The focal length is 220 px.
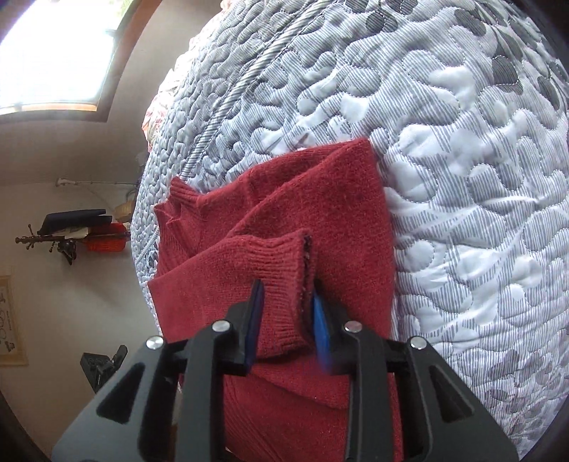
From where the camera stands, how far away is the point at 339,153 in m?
0.108

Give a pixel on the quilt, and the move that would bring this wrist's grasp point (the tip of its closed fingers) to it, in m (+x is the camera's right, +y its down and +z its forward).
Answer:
(462, 177), offset (0.082, -0.062, -0.054)

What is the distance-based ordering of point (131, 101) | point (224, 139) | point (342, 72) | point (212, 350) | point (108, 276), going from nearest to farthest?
point (212, 350)
point (342, 72)
point (224, 139)
point (131, 101)
point (108, 276)

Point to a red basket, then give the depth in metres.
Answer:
(106, 241), 1.605 metres

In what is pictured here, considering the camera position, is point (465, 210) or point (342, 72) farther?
point (342, 72)

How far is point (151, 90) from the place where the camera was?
1.279 m

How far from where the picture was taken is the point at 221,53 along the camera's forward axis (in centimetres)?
15.0

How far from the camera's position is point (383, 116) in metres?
0.096

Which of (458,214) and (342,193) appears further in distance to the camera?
(342,193)

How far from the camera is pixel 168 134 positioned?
25.1cm

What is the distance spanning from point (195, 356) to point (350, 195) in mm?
101

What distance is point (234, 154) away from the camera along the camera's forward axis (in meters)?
0.183

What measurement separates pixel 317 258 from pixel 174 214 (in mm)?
247

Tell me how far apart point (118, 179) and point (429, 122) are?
2.913 m

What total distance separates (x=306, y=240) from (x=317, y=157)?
1.96 inches

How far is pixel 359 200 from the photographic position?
10.8cm

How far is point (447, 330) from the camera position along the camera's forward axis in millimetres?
89

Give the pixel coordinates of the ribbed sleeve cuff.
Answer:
(284,270)

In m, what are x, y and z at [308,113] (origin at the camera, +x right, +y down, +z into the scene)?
(0.015, -0.080, 0.131)

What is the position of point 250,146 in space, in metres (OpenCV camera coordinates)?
(-0.029, -0.071, 0.168)
